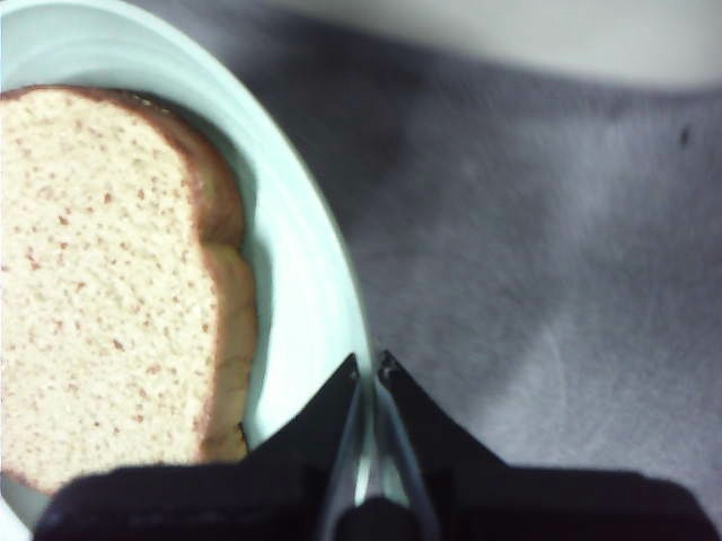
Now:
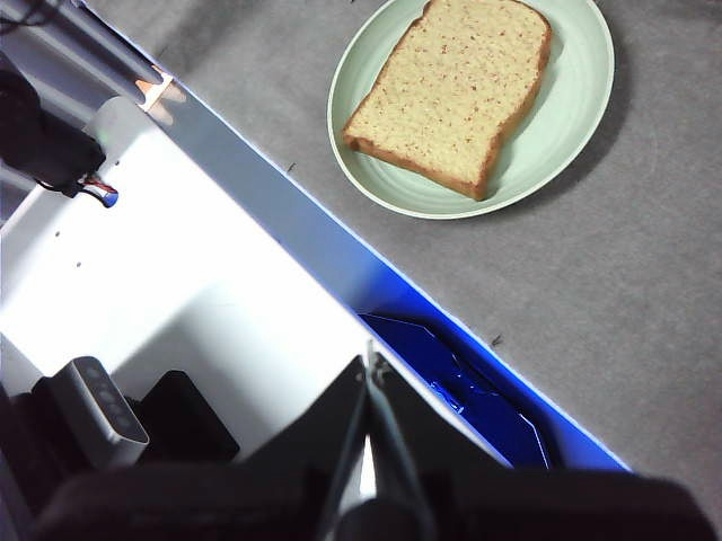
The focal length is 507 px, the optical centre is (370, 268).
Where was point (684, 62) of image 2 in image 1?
[567, 197]
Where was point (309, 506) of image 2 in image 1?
on the gripper
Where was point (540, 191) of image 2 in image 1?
hidden
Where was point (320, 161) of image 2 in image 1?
hidden
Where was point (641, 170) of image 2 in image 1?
[546, 403]
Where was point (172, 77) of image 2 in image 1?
out of view
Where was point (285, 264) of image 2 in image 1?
out of view
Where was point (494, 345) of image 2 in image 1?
out of view
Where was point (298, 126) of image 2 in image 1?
hidden
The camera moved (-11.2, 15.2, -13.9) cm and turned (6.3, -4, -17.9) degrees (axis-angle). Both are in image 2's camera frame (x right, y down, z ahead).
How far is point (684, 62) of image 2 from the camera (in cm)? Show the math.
In image 1: (567, 197)
Lens distortion: small
Corrected for the turn = (567, 197) rotated by (-6.3, 4, 17.9) degrees = (612, 322)
Disparity in y = 322 - 62 = 260 px
Pixels from centre = 322 - 268 = 54 px
Depth = (focal length * move down - pixels from centre * move ahead) / disparity = (507 * 15.2 - 54 * (-13.9)) / 260 = (7706.4 - (-750.6)) / 260 = 8457 / 260 = 32.5 cm
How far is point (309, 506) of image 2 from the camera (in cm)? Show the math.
In image 1: it moves with the camera, so can't triangulate
Estimated depth ~ 5.8 cm
